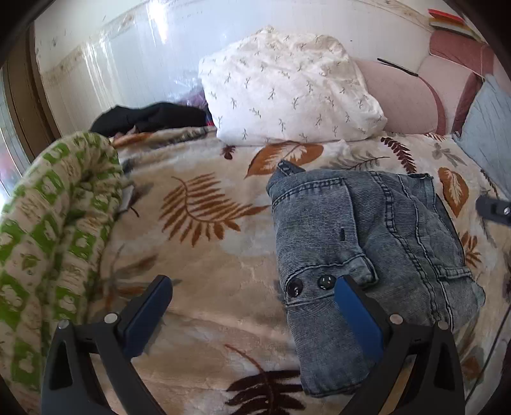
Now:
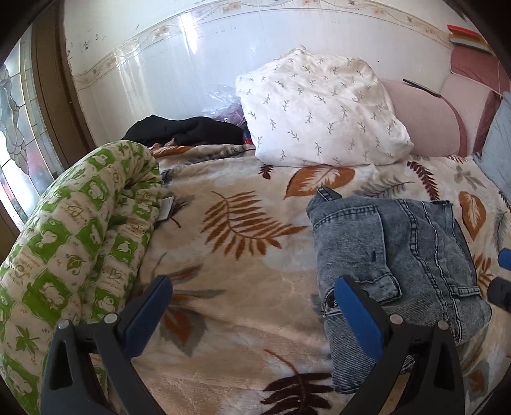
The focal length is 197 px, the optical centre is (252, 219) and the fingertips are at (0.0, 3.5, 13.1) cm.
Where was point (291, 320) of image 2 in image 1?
[252, 311]
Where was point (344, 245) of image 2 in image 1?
[306, 223]
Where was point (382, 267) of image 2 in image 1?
[353, 247]
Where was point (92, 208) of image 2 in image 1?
[46, 204]
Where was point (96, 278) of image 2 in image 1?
[56, 277]
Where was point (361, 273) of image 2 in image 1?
[327, 255]
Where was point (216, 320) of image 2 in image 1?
[171, 313]
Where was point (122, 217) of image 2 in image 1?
[80, 211]
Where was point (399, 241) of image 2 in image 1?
[372, 217]
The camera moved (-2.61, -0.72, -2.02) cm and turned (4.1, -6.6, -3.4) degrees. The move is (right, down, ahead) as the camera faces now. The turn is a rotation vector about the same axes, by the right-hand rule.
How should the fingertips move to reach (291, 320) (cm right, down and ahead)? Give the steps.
Same point in image 1: (252, 311)
Lens distortion: too large to triangulate
Depth ≈ 17.6 cm
Right of the camera ≈ 3.9 cm
Down from the camera ≈ 10.1 cm
Offset = (right, down, depth) - fingertips = (3.9, 10.1, 17.6) - (0.0, 3.5, 13.1) = (3.9, 6.6, 4.5) cm
Would the fingertips close on that exact spot? no
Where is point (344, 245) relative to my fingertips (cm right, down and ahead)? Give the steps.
Same point in image 1: (306, 223)
Lens distortion: too large to triangulate
Depth ≈ 17.7 cm
Right of the camera ≈ 9.1 cm
Down from the camera ≈ 2.5 cm
Offset = (right, down, depth) - fingertips = (9.1, 2.5, 17.7) - (0.0, 3.5, 13.1) = (9.1, -1.0, 4.6) cm
Would the fingertips close on that exact spot? no
